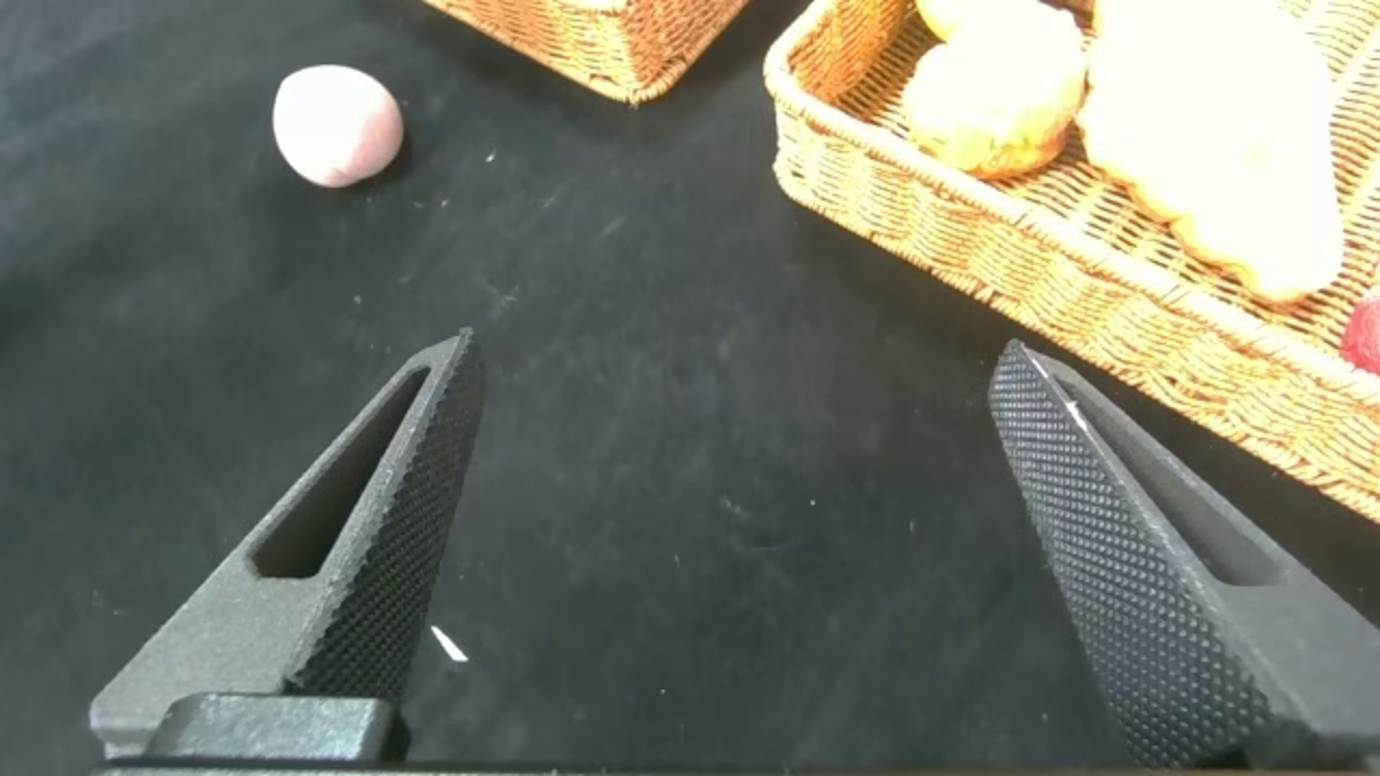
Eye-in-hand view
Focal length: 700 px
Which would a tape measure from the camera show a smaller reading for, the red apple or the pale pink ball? the red apple
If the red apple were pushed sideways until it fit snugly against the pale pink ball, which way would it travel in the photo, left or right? left
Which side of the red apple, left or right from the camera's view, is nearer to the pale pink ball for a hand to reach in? left
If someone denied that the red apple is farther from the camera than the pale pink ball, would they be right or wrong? right
